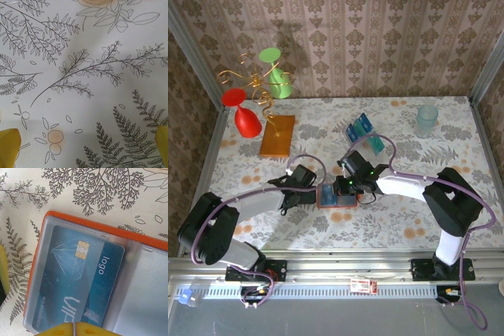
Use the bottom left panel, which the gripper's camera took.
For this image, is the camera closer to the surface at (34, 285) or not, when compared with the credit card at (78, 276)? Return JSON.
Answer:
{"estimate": false}
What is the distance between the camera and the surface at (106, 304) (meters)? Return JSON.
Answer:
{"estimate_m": 0.121}
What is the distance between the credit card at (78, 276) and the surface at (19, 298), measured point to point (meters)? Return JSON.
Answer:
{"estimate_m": 0.079}
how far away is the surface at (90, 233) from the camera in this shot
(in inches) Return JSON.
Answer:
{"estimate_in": 4.8}
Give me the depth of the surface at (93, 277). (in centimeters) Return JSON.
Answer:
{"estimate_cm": 11.8}
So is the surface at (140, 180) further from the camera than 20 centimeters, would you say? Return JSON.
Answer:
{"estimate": false}
